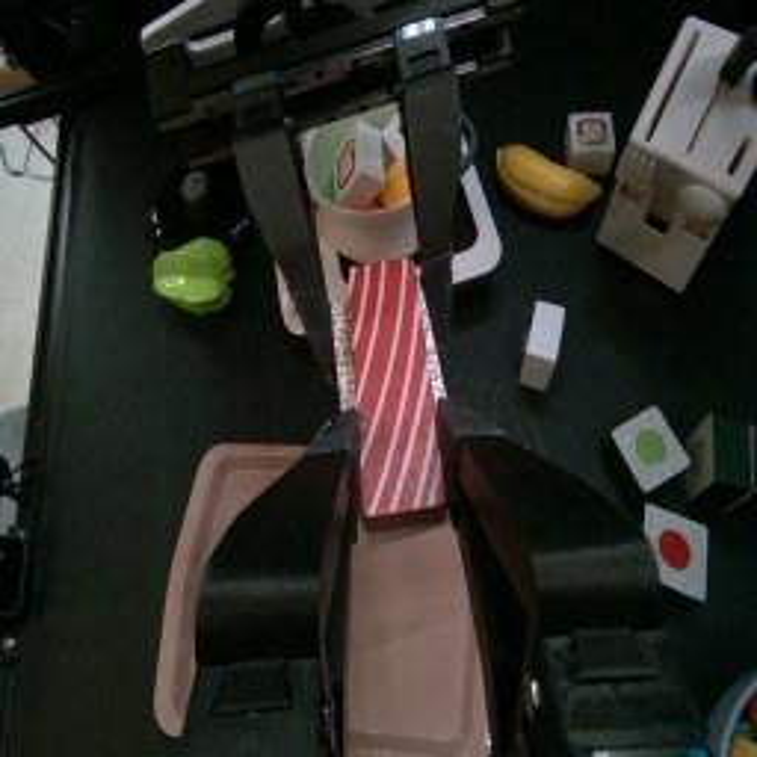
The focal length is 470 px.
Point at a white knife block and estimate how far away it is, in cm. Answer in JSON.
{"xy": [687, 119], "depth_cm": 30.2}
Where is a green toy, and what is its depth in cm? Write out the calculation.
Pixel: (193, 273)
Opposite edges: (154, 292), (233, 266)
Size in the image = √((233 - 154)² + (292 - 266)²) = 83 px
Physical size ≈ 7.5 cm
Distance from the camera = focal length · physical size / size in the image = 470 · 7.5 / 83 = 42.5 cm
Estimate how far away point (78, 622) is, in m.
0.35
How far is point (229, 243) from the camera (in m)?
0.47
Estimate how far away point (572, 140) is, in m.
0.44
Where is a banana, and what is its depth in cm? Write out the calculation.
Pixel: (548, 184)
Opposite edges: (495, 161), (587, 208)
Size in the image = √((587 - 495)² + (208 - 161)²) = 103 px
Physical size ≈ 9.4 cm
Distance from the camera = focal length · physical size / size in the image = 470 · 9.4 / 103 = 42.9 cm
